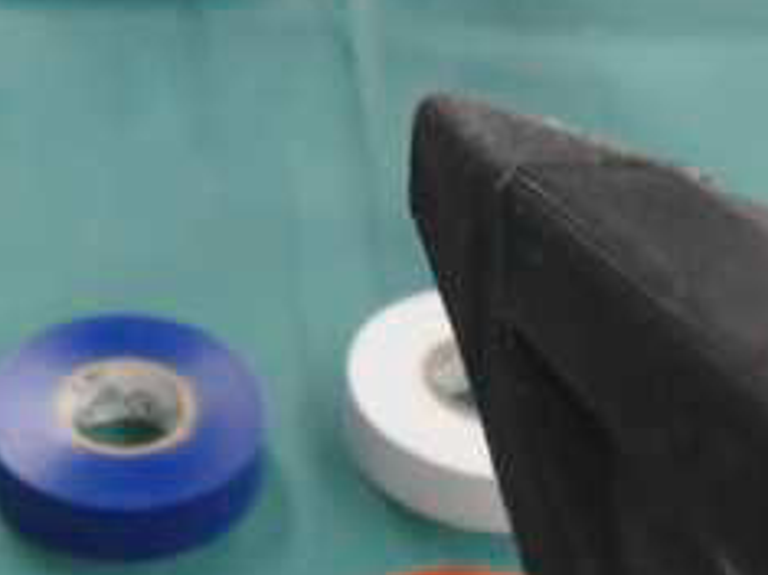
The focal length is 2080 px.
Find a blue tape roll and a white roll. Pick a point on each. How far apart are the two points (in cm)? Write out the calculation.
Blue tape roll: at (119, 419), depth ≈ 54.7 cm
White roll: at (419, 439), depth ≈ 52.8 cm
Difference in the image plane ≈ 7.6 cm
Depth difference = 54.7 - 52.8 = 1.9 cm
Total distance = √(difference in the image plane² + depth difference²) = √(7.6² + 1.9²) = 7.8 cm
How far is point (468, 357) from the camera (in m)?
0.152
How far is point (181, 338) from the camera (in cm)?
56.3
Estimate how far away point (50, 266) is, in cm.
62.2
